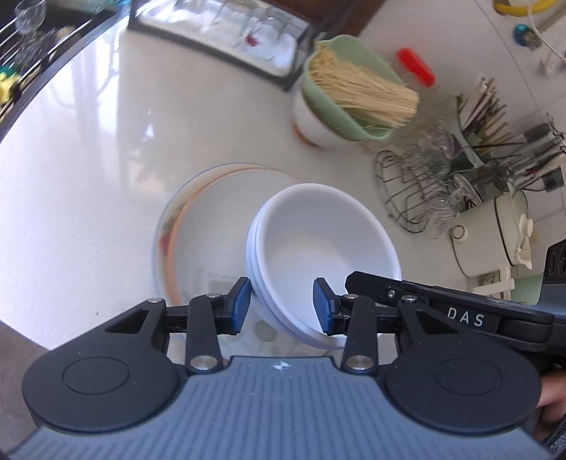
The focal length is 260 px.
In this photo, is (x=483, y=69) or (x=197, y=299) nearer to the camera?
(x=197, y=299)

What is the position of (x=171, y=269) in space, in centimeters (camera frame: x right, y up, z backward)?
(-9.1, -3.8, -20.2)

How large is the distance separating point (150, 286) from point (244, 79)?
0.31 m

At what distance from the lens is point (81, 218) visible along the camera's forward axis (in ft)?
0.63

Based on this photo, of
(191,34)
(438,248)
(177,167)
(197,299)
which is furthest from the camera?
(438,248)

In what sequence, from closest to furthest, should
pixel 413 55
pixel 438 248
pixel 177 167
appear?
1. pixel 177 167
2. pixel 413 55
3. pixel 438 248

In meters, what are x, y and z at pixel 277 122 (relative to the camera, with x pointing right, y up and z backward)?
(-0.007, 0.140, -0.355)

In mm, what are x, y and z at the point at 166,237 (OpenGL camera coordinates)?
(-96, -13, -206)

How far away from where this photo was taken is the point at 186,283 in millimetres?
218

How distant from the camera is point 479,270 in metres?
0.49

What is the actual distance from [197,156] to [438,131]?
1.282 ft

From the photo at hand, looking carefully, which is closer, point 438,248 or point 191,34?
point 191,34

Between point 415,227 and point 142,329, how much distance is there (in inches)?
18.79

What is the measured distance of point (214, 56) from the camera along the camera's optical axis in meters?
0.34

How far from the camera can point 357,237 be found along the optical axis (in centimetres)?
20.8

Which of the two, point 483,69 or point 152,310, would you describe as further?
point 483,69

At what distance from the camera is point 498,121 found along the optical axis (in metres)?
0.39

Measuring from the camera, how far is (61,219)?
180 millimetres

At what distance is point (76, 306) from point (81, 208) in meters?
0.09

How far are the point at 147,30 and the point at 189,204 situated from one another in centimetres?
30.3

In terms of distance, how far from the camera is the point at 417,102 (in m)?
0.27

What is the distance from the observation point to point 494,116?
0.39m

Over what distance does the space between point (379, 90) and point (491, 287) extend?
20.12 inches
